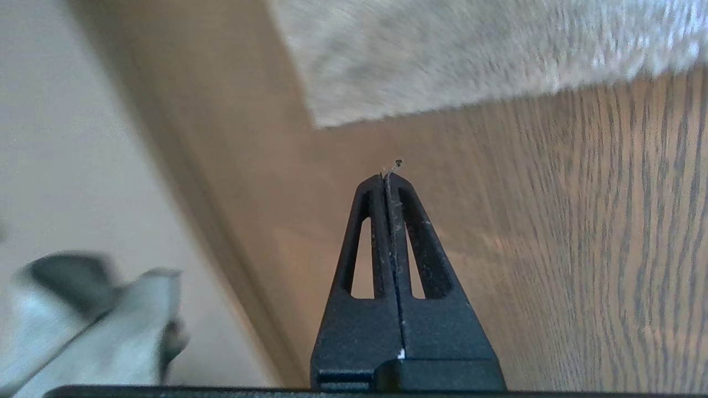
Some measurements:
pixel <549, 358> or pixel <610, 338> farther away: Pixel <549, 358>.
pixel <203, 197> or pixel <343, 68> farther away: Pixel <203, 197>.
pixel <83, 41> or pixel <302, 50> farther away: Pixel <83, 41>.
